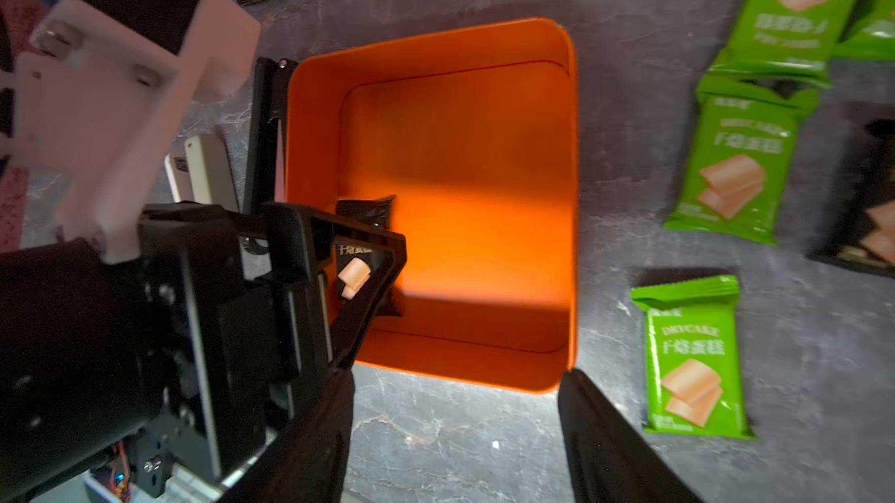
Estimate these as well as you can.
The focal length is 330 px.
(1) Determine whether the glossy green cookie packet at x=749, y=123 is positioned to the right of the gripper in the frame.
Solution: Yes
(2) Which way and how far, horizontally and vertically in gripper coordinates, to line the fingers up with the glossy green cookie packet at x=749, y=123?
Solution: Go 15.9 centimetres right and 4.3 centimetres up.
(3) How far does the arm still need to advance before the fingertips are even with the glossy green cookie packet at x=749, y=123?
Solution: 11.6 centimetres or so.
